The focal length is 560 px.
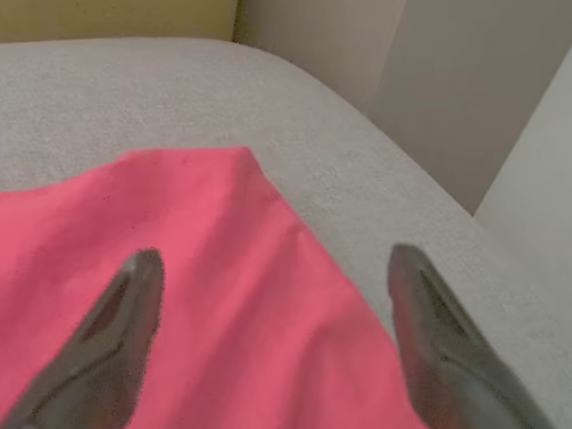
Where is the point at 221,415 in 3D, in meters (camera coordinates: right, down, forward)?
(-0.016, 0.051, 0.139)

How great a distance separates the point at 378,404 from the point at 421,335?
8.2 centimetres

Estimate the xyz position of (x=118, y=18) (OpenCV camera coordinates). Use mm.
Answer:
(-138, -161, 459)

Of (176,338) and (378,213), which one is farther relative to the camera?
(378,213)

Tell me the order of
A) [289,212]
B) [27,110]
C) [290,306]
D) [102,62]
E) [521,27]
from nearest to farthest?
[290,306]
[289,212]
[27,110]
[102,62]
[521,27]

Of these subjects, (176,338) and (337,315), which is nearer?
(176,338)

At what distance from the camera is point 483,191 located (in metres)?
0.647

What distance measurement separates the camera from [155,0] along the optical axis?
1.536 ft

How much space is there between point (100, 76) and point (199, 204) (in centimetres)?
16.4

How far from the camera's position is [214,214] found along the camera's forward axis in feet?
0.600

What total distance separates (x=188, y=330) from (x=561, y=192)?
530mm

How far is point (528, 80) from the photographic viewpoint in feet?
1.786

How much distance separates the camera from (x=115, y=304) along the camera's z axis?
0.092 m

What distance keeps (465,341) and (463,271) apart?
18.1cm

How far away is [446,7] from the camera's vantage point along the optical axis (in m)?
0.415

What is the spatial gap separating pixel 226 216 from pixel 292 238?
0.025 metres

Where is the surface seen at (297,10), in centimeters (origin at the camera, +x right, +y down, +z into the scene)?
(1.0, -17.2, 47.7)

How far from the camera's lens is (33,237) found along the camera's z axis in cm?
15.8

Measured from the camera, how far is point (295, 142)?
1.000 ft

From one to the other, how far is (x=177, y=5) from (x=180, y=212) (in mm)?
357

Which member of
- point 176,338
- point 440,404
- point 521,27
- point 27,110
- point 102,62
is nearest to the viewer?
point 440,404

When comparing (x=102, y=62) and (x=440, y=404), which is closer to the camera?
(x=440, y=404)

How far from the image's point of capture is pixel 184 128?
28.8cm
